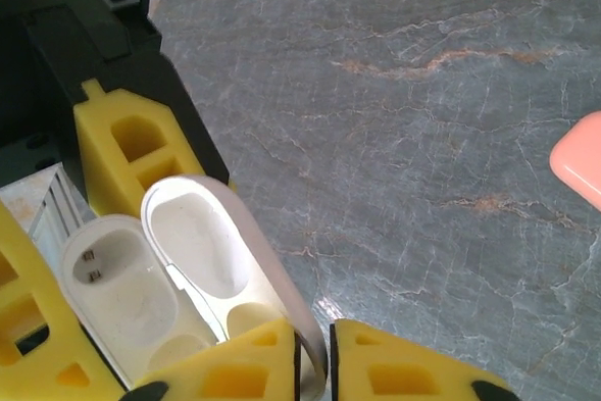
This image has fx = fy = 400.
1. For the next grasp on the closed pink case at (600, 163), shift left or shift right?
Right
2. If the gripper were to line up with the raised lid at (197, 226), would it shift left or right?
Left
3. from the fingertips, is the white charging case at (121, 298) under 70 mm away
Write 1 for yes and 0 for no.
1
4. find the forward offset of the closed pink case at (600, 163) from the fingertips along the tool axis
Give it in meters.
Around 0.12 m
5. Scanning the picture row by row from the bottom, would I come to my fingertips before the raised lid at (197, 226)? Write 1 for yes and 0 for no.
1
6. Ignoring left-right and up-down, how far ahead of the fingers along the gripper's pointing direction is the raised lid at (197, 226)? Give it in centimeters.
Around 1 cm
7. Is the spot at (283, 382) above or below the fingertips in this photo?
Below
